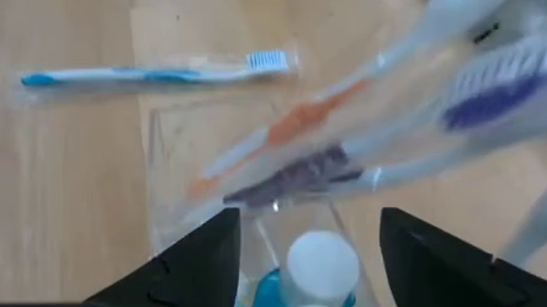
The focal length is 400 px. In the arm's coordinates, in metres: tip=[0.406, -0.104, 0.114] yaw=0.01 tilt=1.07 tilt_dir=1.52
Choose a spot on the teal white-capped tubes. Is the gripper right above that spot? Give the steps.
Teal white-capped tubes: pixel (301, 294)
Where the gripper would land: (300, 252)
Gap right in the image ≈ 0.000 m
Gap up in the image ≈ -0.012 m
Image right, in the arm's axes = (cos(yaw), sin(yaw)) = (cos(0.01), sin(0.01)) = (1.000, 0.010)
Image up, in the arm's axes = (-sin(yaw), cos(yaw)) = (-0.010, 1.000)
Move = gap right × image right + gap up × image up = 0.000 × (1.000, 0.010) + (-0.012) × (-0.010, 1.000) = (0.000, -0.012) m
New position = tip + move = (0.406, -0.104) + (0.000, -0.012) = (0.406, -0.116) m
Length of the move = √(0.000² + (-0.012)²) = 0.012 m
Lined up (within 0.02 m)? 0.012 < 0.02, so yes
